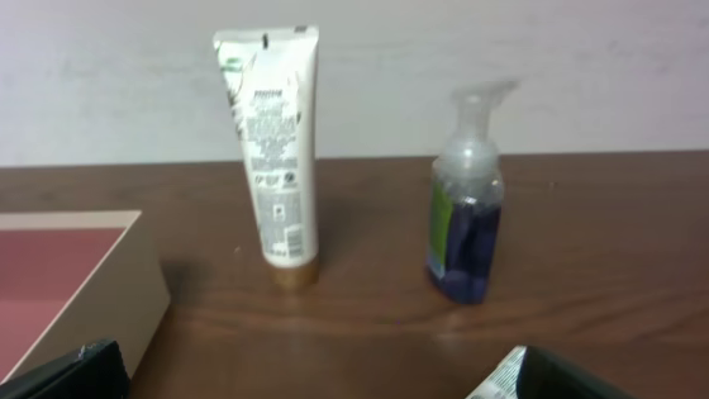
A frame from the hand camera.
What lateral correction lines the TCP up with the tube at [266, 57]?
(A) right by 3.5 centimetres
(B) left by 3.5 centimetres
(B) left by 3.5 centimetres
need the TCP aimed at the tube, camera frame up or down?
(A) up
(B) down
(A) up
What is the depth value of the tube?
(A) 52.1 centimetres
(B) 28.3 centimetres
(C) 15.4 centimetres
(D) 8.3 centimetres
(B) 28.3 centimetres
